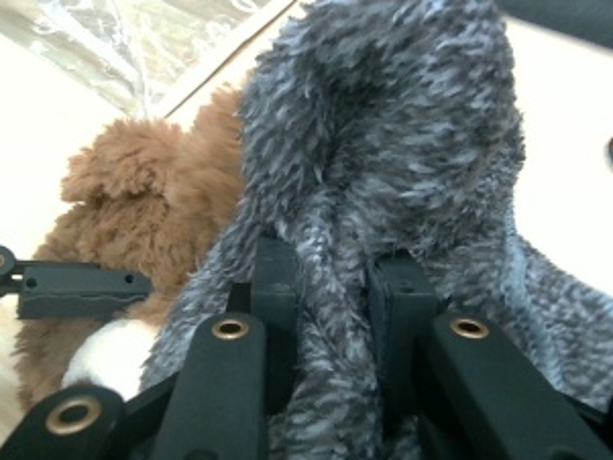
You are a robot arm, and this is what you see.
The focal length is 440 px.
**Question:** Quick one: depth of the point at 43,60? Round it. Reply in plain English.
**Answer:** The camera sees the point at 43,60 at a depth of 12 in.

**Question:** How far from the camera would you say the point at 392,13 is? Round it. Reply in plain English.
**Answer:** The camera is separated from the point at 392,13 by 3 in.

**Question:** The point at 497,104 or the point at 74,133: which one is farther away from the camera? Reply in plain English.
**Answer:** Of the pair the point at 497,104 and the point at 74,133, the one farther out is the point at 74,133.

